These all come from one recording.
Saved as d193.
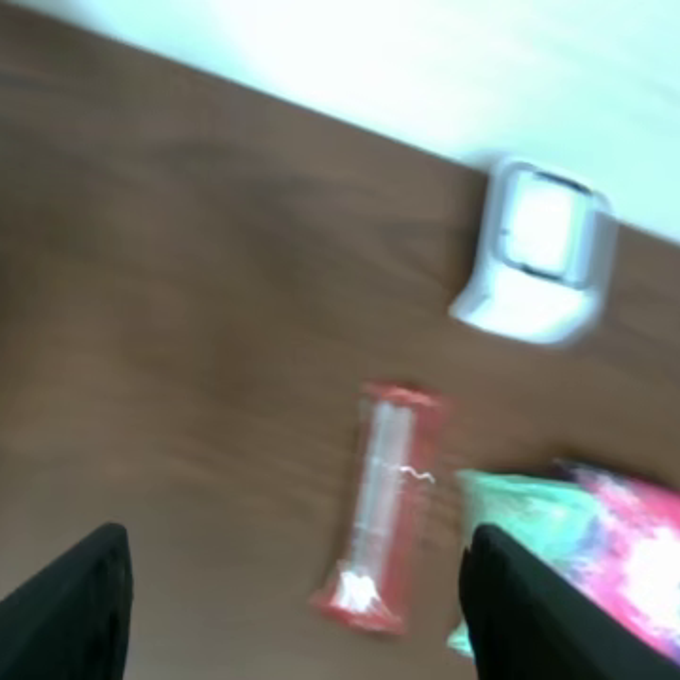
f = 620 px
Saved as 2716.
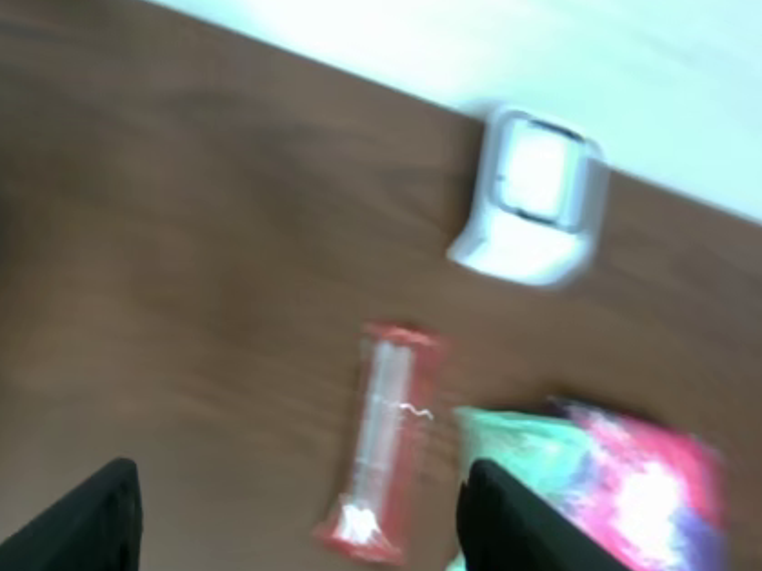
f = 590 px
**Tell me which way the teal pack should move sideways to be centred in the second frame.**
left

